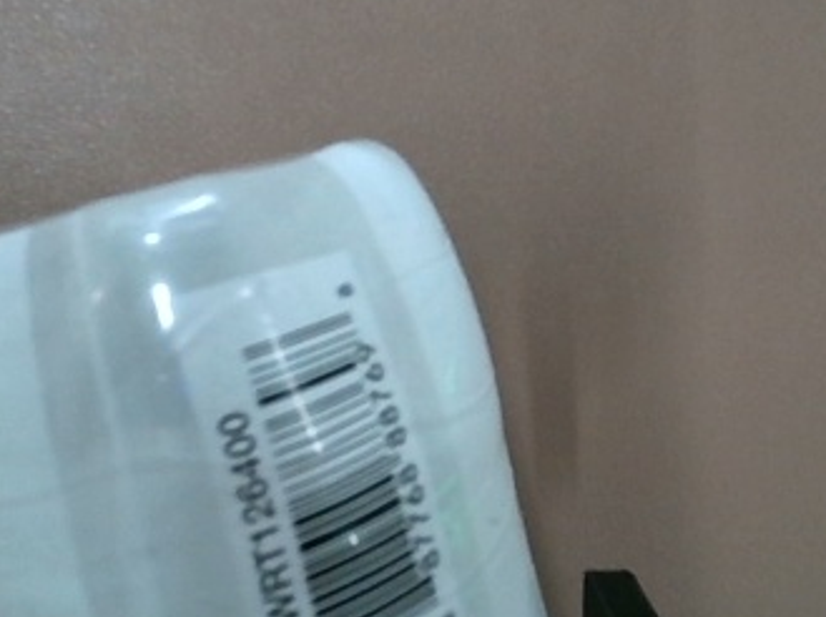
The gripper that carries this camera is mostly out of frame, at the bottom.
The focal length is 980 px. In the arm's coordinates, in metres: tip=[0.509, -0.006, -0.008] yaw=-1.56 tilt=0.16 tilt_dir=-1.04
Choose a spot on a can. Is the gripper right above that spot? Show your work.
Can: pixel (209, 510)
Spot straight below the gripper: (298, 590)
Gap right in the picture ≈ -0.014 m
Gap up in the picture ≈ 0.029 m
Picture right, in the arm's axes = (cos(yaw), sin(yaw)) = (cos(-1.56), sin(-1.56)) = (0.011, -1.000)
Picture up, in the arm's axes = (-sin(yaw), cos(yaw)) = (1.000, 0.011)
Move = gap right · picture right + gap up · picture up = -0.014 · (0.011, -1.000) + 0.029 · (1.000, 0.011) = (0.029, 0.014) m
Goal = tip + move = (0.509, -0.006) + (0.029, 0.014) = (0.538, 0.008) m
Length of the move = √(0.029² + 0.014²) = 0.032 m
Lined up (within 0.02 m)? 0.032 ≥ 0.02, so no
